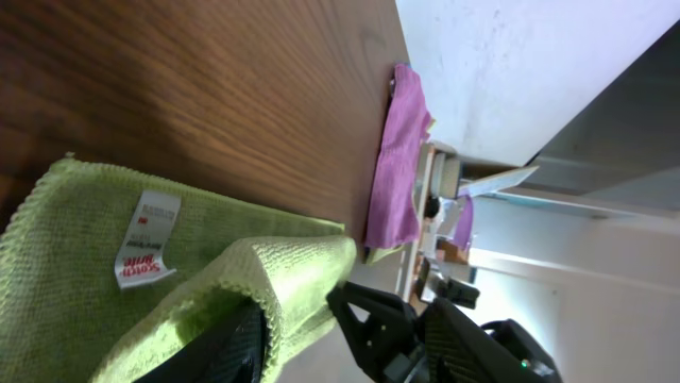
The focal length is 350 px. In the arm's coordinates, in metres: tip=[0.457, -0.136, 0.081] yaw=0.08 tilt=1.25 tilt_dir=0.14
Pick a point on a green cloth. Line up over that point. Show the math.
Green cloth: pixel (69, 314)
Spot straight below the gripper: (95, 253)
Error right in the image ~ -0.013 m
Error up in the image ~ -0.016 m
Image right, in the arm's axes = (cos(yaw), sin(yaw)) = (cos(0.08), sin(0.08)) = (0.997, 0.080)
Image up, in the arm's axes = (-sin(yaw), cos(yaw)) = (-0.080, 0.997)
Move = error right * image right + error up * image up = -0.013 * (0.997, 0.080) + (-0.016) * (-0.080, 0.997) = (-0.012, -0.017) m
New position = tip + move = (0.457, -0.136) + (-0.012, -0.017) = (0.445, -0.153) m
Distance to move = sqrt((-0.012)**2 + (-0.017)**2) = 0.021 m
Lined up before moving (within 0.02 m)? 0.021 >= 0.02, so no
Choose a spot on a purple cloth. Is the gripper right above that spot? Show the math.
Purple cloth: pixel (386, 218)
Spot straight below the gripper: (95, 253)
Error right in the image ~ 0.395 m
Error up in the image ~ -0.171 m (measured in the arm's xy plane; from this camera angle, the point appears above the landing spot)
Image right, in the arm's axes = (cos(yaw), sin(yaw)) = (cos(0.08), sin(0.08)) = (0.997, 0.080)
Image up, in the arm's axes = (-sin(yaw), cos(yaw)) = (-0.080, 0.997)
Move = error right * image right + error up * image up = 0.395 * (0.997, 0.080) + (-0.171) * (-0.080, 0.997) = (0.407, -0.139) m
New position = tip + move = (0.457, -0.136) + (0.407, -0.139) = (0.864, -0.275) m
Distance to move = sqrt(0.407**2 + (-0.139)**2) = 0.430 m
Lined up (within 0.02 m)? 0.430 >= 0.02, so no
